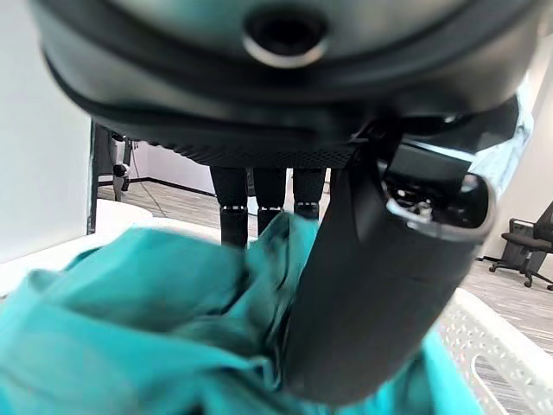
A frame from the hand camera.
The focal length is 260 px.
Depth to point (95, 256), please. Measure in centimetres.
9.3 centimetres.

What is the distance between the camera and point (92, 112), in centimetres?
Close to 5.8 centimetres.

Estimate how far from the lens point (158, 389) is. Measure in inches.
The camera is 2.8 inches from point (158, 389).

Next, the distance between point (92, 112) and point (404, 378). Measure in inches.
Close to 4.5 inches.

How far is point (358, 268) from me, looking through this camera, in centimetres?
6.0 centimetres from the camera.

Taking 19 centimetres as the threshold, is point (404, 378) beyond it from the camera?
no

